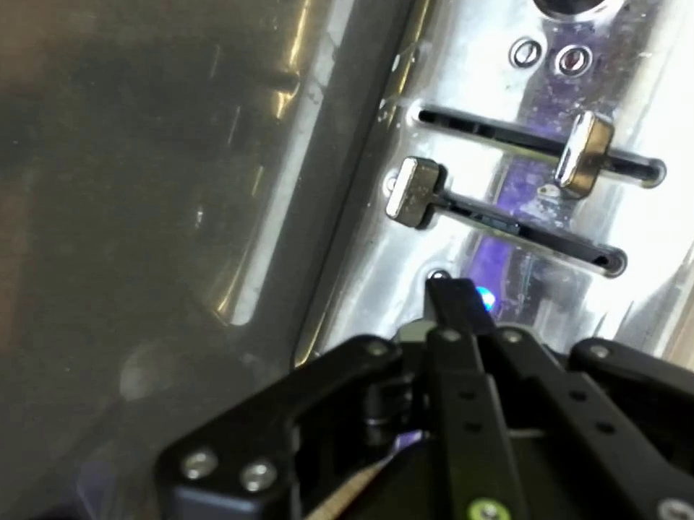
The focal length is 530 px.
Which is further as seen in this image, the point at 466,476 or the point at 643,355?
the point at 643,355

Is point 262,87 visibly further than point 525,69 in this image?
Yes

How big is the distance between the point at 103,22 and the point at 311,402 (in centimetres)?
17.6

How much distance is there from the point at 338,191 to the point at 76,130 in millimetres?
121

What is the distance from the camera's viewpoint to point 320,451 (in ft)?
0.336

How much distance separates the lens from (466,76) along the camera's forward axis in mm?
220

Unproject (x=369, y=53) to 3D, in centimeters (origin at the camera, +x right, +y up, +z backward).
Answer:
(1.1, 10.0, -25.8)

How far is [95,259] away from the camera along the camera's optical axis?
0.230 m

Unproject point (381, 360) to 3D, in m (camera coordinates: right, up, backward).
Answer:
(0.008, -0.022, -0.115)

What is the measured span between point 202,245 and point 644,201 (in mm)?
190

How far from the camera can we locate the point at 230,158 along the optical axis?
0.829 ft

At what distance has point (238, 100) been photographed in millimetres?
246

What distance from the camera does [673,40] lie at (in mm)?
178

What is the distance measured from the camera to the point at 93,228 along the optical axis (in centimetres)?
22.5

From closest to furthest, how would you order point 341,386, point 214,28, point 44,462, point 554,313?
point 341,386
point 554,313
point 214,28
point 44,462

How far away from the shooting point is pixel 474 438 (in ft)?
0.277
